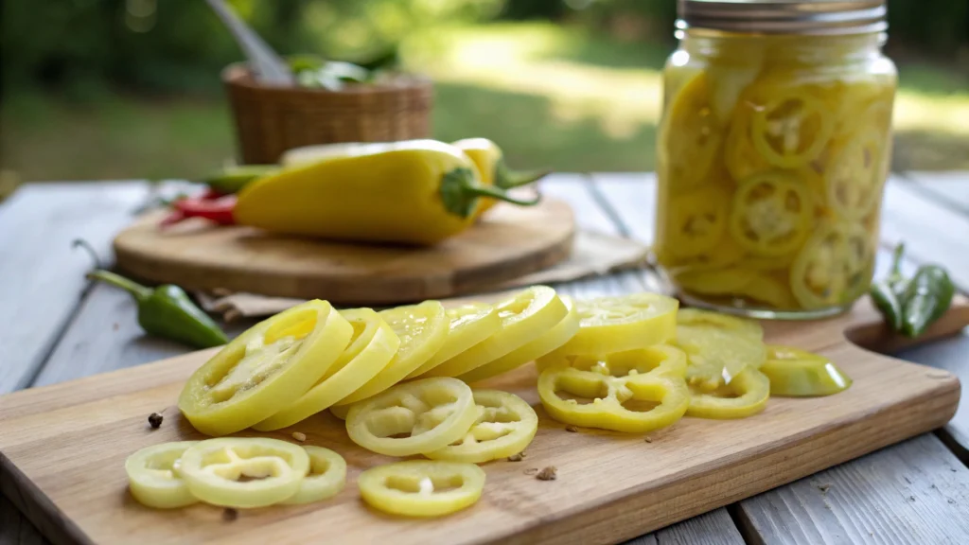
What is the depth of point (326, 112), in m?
1.058
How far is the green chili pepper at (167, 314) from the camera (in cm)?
82.5
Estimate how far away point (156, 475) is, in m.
0.667
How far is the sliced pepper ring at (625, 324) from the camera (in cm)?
74.7
